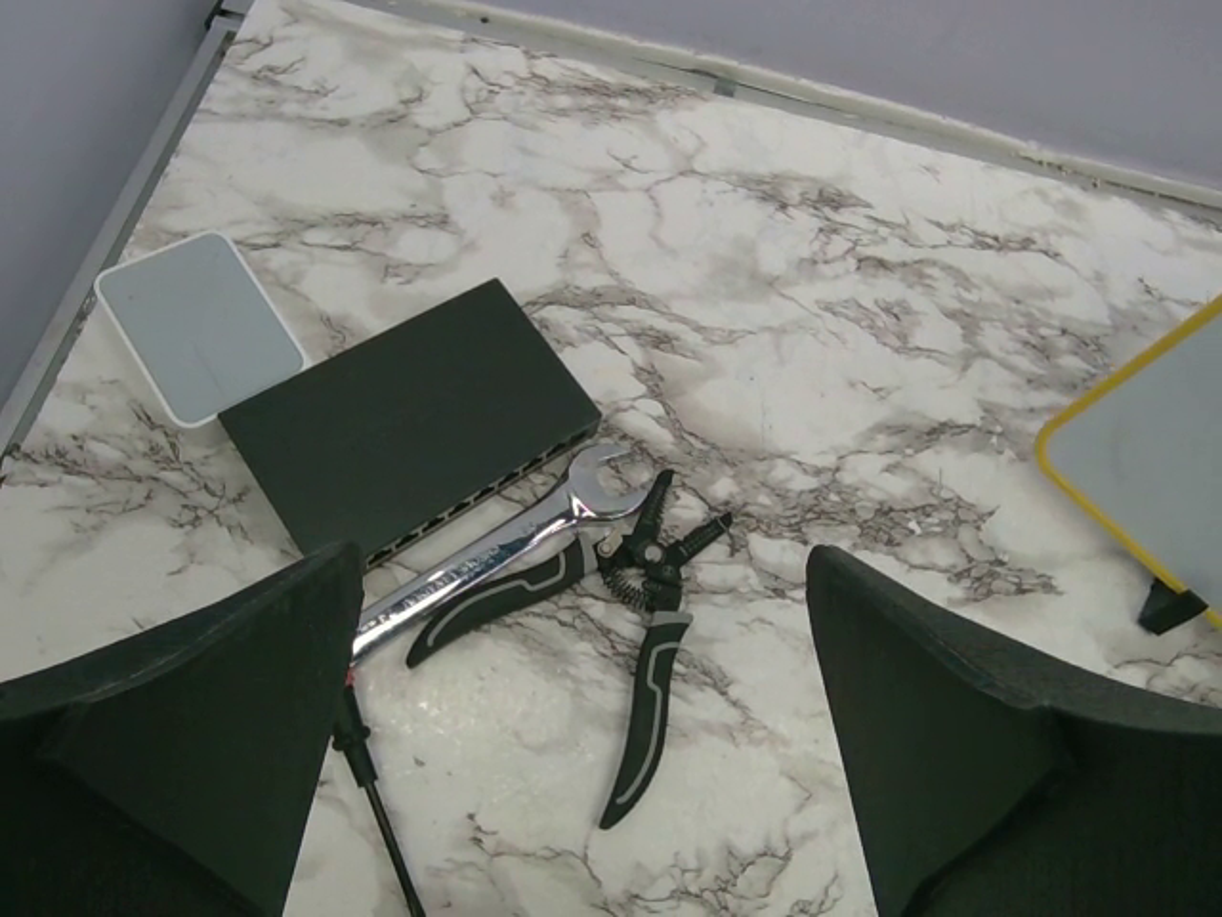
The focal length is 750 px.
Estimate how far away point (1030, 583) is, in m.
0.419
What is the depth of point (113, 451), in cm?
36.2
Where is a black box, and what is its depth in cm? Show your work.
Location: (413, 425)
Opposite edges: (272, 504), (544, 341)
Size in the image = sqrt((544 - 272)**2 + (504 - 341)**2) = 317 px
Physical size ~ 15.6 cm
Depth = focal length * physical size / size in the image = 750 * 15.6 / 317 = 36.9 cm
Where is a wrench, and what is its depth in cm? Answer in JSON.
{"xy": [579, 501], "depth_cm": 38.5}
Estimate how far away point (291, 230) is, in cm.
42.9
